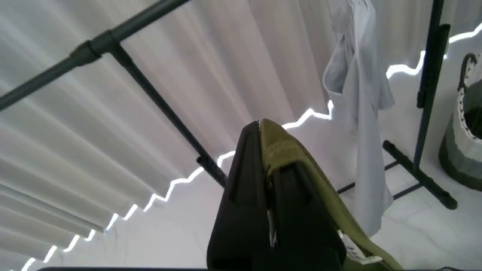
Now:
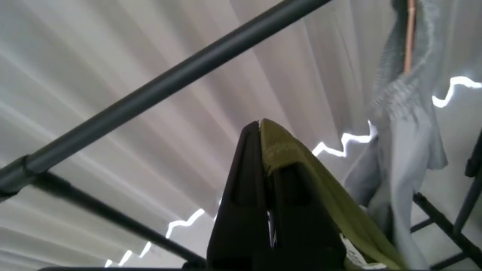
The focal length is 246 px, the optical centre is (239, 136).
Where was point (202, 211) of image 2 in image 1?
[201, 169]
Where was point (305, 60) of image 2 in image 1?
[295, 26]
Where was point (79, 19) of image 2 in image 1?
out of view
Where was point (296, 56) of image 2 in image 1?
[288, 22]
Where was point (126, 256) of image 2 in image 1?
[131, 210]
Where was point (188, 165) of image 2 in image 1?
[192, 121]
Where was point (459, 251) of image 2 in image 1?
[417, 182]
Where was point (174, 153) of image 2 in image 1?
[180, 108]
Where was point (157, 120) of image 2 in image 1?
[167, 74]
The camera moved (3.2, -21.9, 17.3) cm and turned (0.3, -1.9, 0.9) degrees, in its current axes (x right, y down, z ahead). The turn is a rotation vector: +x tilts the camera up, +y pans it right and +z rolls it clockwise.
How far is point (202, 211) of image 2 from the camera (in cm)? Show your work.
Match in image 1: (201, 169)
Lens distortion: small
Corrected for the turn = (201, 169) rotated by (-0.3, 1.9, -0.9) degrees = (210, 171)
Parallax in y = 171 - 211 = -40 px
Pixels from centre = 171 - 136 = 35 px
Depth = (focal length × move down - pixels from centre × move ahead) / parallax = (246 × (-21.9) - 35 × 17.3) / (-40) = (-5387.4 - 605.5) / (-40) = -5992.9 / (-40) = 149.8 cm
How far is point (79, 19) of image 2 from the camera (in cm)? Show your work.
Match in image 1: out of view, so can't triangulate
Depth ≈ 70.9 cm
